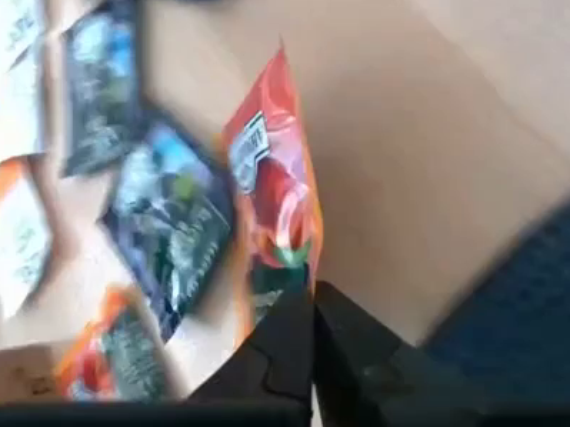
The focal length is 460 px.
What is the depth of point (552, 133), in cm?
9.7
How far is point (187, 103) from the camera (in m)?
0.175
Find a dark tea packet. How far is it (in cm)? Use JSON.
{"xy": [103, 77], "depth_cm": 21.0}
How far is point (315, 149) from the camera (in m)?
0.137
